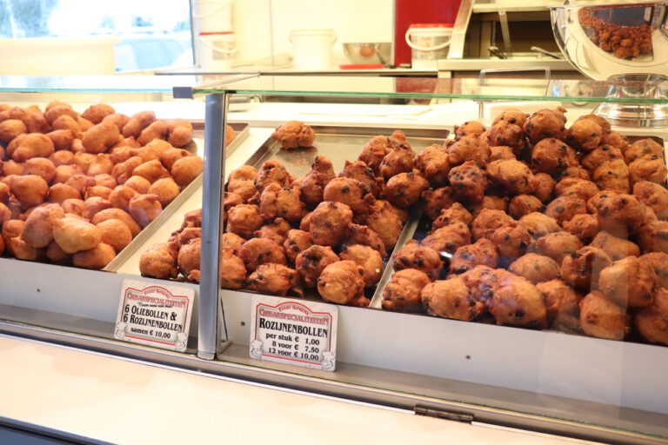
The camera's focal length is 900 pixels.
Input: Find the depth of the vertical metal post at pixel 210,223.
Output: approx. 160cm
Input: How far away from the viewer does the baking tray at pixel 181,196 sit?
Output: approx. 194cm
Input: Give me the range from the camera to the golden brown fried pastry at pixel 450,300.
Output: approx. 148cm
Input: Of the two, the white price card at pixel 294,332 and the white plastic bucket at pixel 428,43, which is closest to the camera?
Output: the white price card
Input: Estimate depth: pixel 345,215.
Output: approx. 162cm
Input: Say the depth of pixel 359,207.
Output: approx. 167cm
Input: What depth does the camera see pixel 657,276 at?
Output: approx. 143cm
